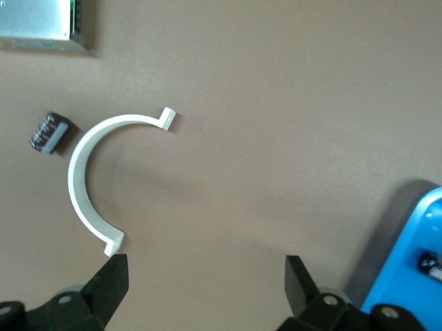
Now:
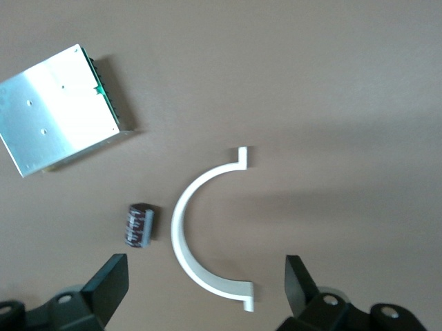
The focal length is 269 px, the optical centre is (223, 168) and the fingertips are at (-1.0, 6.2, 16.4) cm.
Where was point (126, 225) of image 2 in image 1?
[38, 126]
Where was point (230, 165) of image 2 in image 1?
[150, 119]
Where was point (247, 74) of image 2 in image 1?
[205, 53]
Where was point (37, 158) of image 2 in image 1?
out of view
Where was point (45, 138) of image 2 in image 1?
[1, 11]
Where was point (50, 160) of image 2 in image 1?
out of view
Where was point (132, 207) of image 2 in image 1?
[52, 114]
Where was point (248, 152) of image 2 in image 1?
[175, 117]
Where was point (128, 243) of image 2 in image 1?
[31, 143]
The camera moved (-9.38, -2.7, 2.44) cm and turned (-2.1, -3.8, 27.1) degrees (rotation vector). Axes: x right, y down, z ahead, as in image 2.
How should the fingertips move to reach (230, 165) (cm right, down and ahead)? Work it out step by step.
Match in image 1: (150, 119)
Lens distortion: small
Without the rotation = (150, 119) rotated by (2.1, 3.8, -27.1) degrees = (152, 144)
Shift in x = 152 − 230 = -78 px
Pixels from centre = 152 − 223 = -71 px
Depth = (focal length × move right − pixels from centre × move ahead) / shift = (269 × (-9.38) − (-71) × 2.44) / (-78) = (-2523.22 − (-173.24)) / (-78) = -2349.98 / (-78) = 30.1 cm
Right of the camera = (x − centre x) × depth / focal length = (230 − 223) × 30.1 / 269 = 0.8 cm
Down from the camera = (y − centre y) × depth / focal length = (165 − 168) × 30.1 / 269 = -0.3 cm
From the fingertips = (right, down, depth) − fingertips = (0.8, -0.3, 30.1) − (-1.0, 6.2, 16.4) = (1.8, -6.5, 13.7) cm
Between the fingers? no
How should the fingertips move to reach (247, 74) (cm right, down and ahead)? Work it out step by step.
Match in image 1: (205, 53)
Lens distortion: small
Without the rotation = (205, 53) rotated by (2.1, 3.8, -27.1) degrees = (169, 60)
Shift in x = 169 − 247 = -78 px
Pixels from centre = 169 − 223 = -54 px
Depth = (focal length × move right − pixels from centre × move ahead) / shift = (269 × (-9.38) − (-54) × 2.44) / (-78) = (-2523.22 − (-131.76)) / (-78) = -2391.46 / (-78) = 30.7 cm
Right of the camera = (x − centre x) × depth / focal length = (247 − 223) × 30.7 / 269 = 2.7 cm
Down from the camera = (y − centre y) × depth / focal length = (74 − 168) × 30.7 / 269 = -10.7 cm
From the fingertips = (right, down, depth) − fingertips = (2.7, -10.7, 30.7) − (-1.0, 6.2, 16.4) = (3.7, -16.9, 14.3) cm
Between the fingers? no
